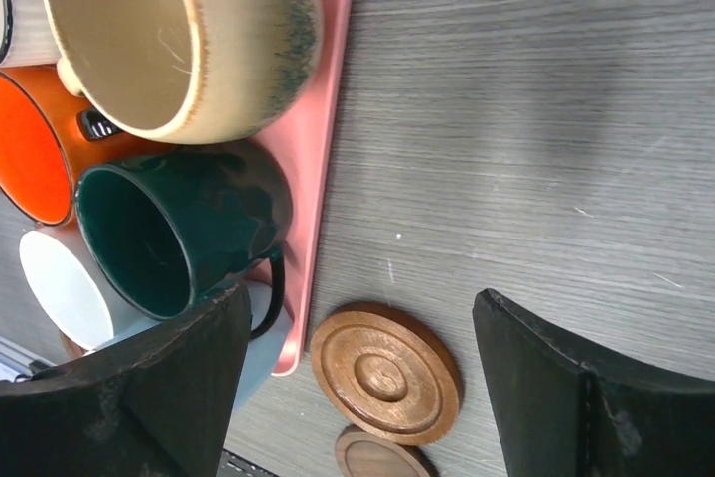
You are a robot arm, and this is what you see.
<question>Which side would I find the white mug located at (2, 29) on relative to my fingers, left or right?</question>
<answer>left</answer>
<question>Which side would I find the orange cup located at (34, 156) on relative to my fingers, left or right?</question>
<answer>left</answer>
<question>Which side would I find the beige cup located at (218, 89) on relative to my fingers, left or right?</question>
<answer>left</answer>
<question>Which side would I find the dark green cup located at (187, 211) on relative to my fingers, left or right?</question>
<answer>left</answer>
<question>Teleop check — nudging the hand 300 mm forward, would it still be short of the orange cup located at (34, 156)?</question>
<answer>no</answer>
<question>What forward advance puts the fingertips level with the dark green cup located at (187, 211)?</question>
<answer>2.3 in</answer>
